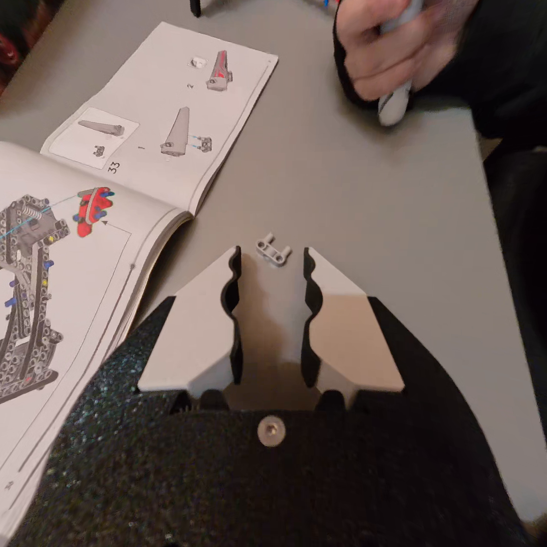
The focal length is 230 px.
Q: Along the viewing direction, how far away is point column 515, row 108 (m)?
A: Maybe 0.215 meters.
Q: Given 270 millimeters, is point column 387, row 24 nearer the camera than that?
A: Yes.
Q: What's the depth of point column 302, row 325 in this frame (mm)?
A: Somewhere near 152 millimeters.
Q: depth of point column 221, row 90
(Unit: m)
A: 0.212 meters.
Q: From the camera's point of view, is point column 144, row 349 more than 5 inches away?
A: No.
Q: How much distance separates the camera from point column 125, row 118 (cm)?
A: Approximately 19.1 centimeters.
